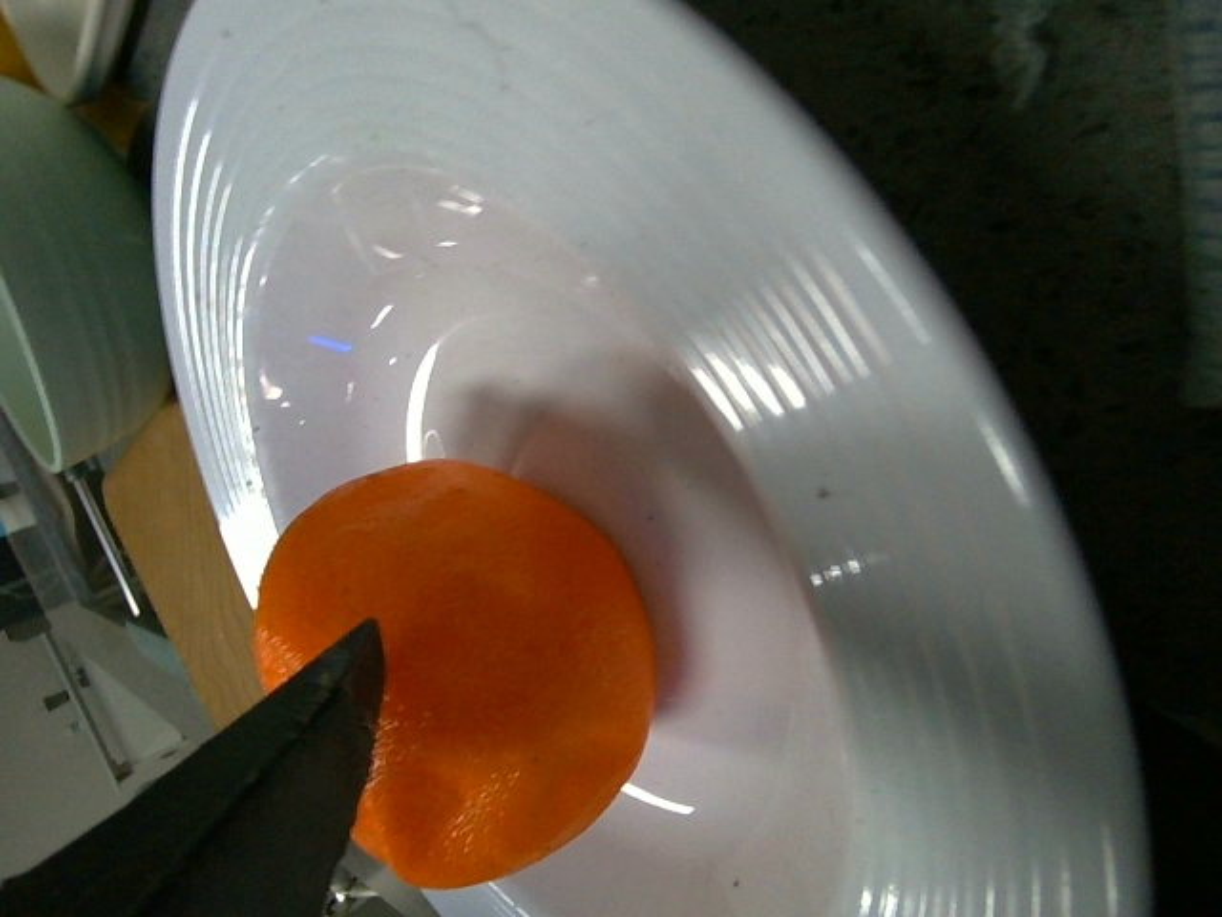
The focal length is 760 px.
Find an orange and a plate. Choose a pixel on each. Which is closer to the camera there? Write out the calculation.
Orange: at (503, 600), depth ≈ 11.5 cm
Plate: at (875, 734), depth ≈ 7.7 cm
Comparison: 7.7 < 11.5
Answer: plate
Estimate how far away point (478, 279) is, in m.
0.131
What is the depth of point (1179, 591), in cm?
8.2
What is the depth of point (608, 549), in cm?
13.3
